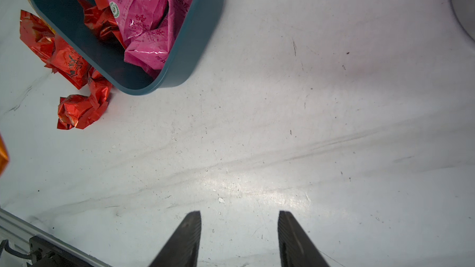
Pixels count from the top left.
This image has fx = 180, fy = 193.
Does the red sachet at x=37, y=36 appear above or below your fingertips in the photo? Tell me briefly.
The red sachet at x=37, y=36 appears above the fingertips in the photo.
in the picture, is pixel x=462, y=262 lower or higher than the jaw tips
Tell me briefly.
Pixel x=462, y=262 is lower in the picture.
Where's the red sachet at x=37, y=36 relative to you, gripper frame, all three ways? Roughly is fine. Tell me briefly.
Head 310 mm left, 75 mm up and 227 mm forward.
